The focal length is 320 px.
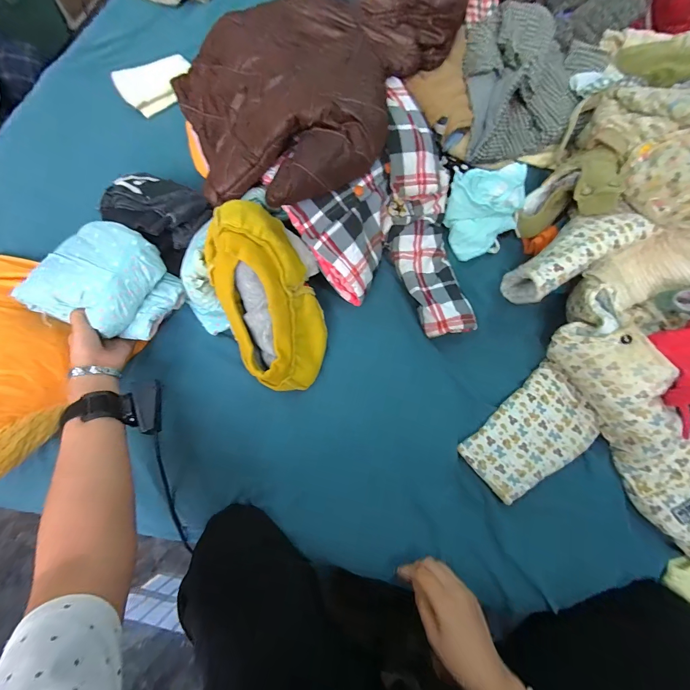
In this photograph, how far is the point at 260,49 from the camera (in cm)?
49.5

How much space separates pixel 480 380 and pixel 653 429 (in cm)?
22.2

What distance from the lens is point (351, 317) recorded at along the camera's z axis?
0.555 m

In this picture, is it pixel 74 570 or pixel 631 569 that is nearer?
pixel 74 570

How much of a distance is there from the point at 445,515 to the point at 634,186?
1.805ft

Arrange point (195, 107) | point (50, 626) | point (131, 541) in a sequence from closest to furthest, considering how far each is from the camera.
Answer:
1. point (50, 626)
2. point (131, 541)
3. point (195, 107)

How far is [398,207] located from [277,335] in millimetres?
313

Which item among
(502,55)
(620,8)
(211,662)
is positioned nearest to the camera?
(211,662)

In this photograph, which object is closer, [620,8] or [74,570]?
[74,570]

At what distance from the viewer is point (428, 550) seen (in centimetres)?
44.5

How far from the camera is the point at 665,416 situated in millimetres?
421

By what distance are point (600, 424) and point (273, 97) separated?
67.7 centimetres

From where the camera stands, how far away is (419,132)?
19.88 inches

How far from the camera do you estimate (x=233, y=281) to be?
428 millimetres

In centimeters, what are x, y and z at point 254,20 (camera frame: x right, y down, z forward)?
(-14.0, -50.5, 49.9)

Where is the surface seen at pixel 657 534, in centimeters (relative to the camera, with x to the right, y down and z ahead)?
(43.4, 26.3, 44.5)

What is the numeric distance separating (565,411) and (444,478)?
0.687 feet

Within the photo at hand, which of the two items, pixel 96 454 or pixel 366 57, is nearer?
pixel 96 454

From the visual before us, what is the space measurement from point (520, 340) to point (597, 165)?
29.5 centimetres

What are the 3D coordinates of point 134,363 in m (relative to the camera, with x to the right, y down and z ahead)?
(-0.337, 0.029, 0.514)

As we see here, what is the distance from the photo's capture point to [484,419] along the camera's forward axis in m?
0.489

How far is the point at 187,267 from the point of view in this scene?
1.489 ft

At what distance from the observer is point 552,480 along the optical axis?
47.1 cm
